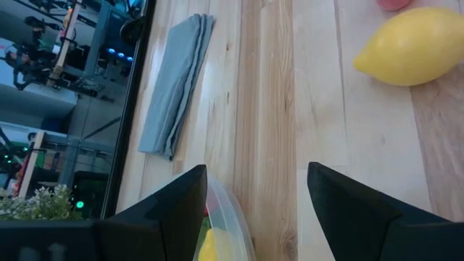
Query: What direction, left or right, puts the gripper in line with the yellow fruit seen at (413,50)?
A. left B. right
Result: B
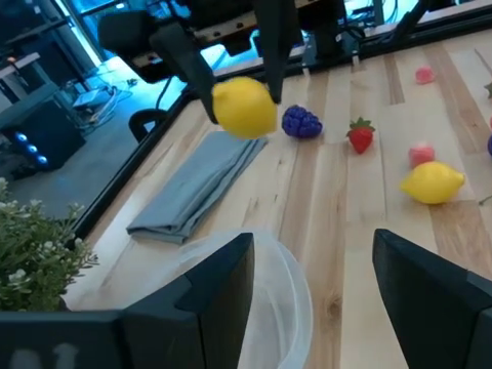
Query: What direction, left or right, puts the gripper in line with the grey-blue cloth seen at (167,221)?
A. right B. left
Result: B
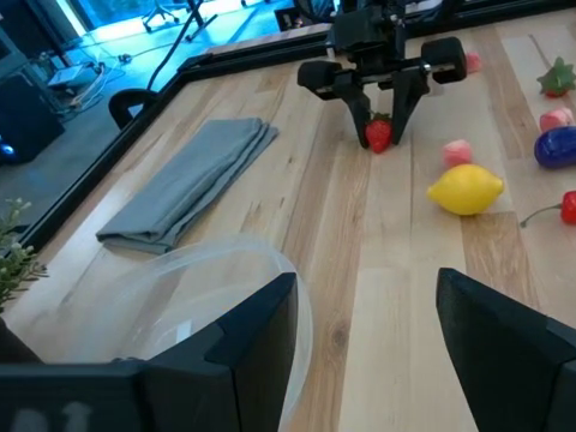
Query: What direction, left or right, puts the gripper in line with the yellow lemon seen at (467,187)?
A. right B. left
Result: A
